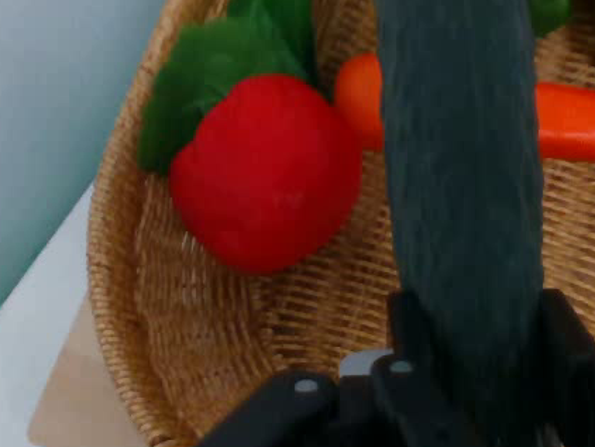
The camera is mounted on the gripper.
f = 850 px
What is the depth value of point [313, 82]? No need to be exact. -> 39cm
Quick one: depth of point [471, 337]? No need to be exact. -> 17cm
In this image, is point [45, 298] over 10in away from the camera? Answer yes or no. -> yes
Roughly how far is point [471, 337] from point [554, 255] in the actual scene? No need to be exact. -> 21cm
